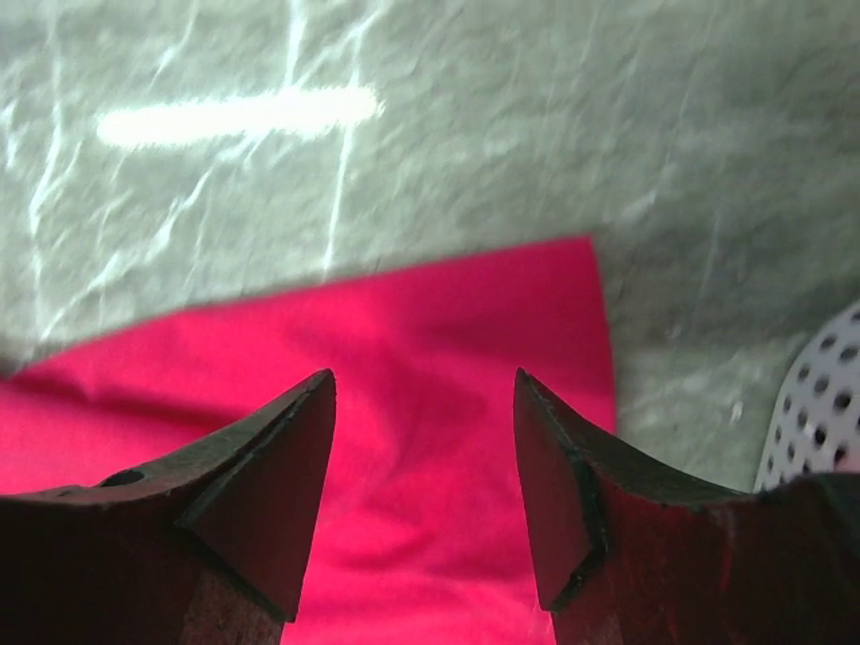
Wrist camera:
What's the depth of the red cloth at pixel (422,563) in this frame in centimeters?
20.1 centimetres.
